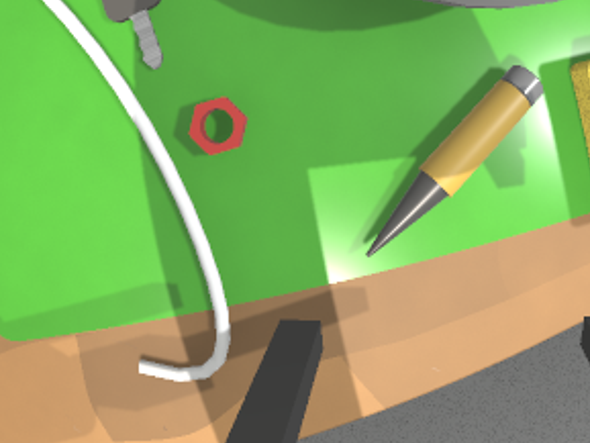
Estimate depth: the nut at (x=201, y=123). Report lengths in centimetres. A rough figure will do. 19 cm
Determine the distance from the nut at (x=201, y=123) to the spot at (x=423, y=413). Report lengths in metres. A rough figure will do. 0.60 m
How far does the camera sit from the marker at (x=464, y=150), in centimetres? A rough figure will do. 18 cm
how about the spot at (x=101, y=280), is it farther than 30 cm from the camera no
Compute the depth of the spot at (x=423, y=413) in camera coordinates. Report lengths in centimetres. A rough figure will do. 67 cm
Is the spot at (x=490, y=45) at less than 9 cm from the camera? no
